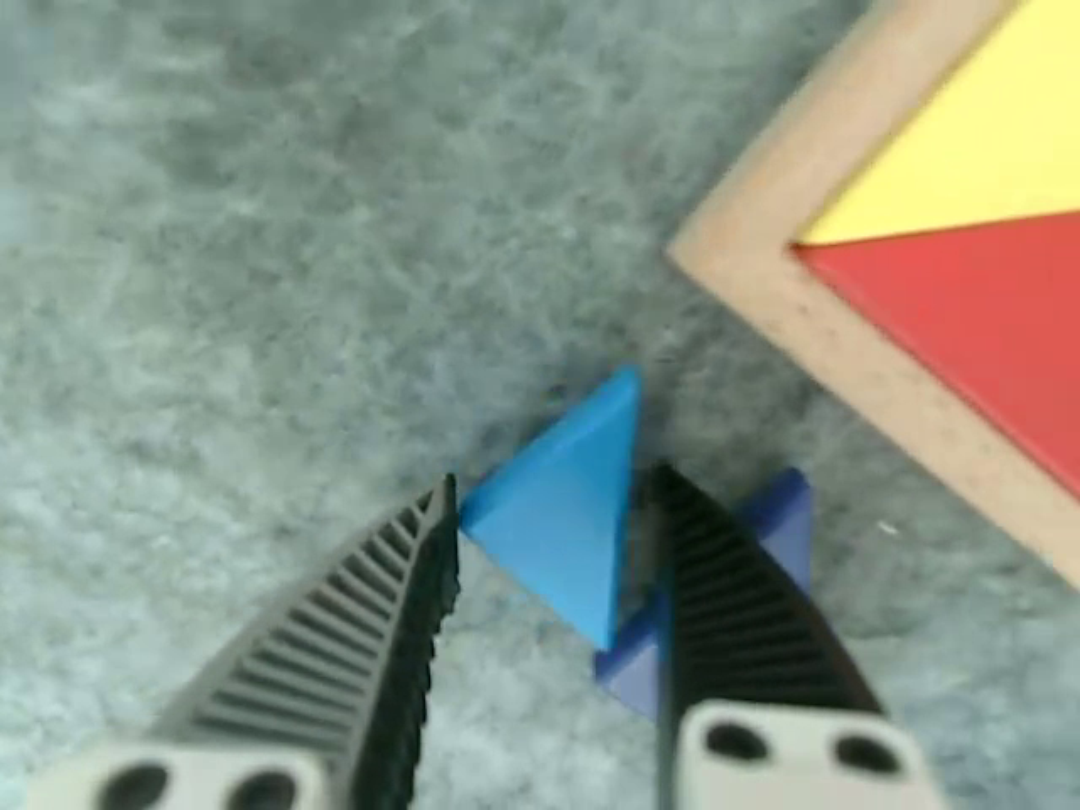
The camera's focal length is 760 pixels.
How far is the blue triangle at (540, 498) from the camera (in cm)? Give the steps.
Real size ≈ 2.3 cm
Opposite edges: (472, 491), (626, 509)
Size in pixels = √((626 − 472)² + (509 − 491)²) = 155 px
Distance from the camera = focal length × real size / size in pixels = 760 × 2.3 / 155 = 11.3 cm
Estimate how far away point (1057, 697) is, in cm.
13.8
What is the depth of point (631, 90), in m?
0.093
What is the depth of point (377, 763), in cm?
7.8
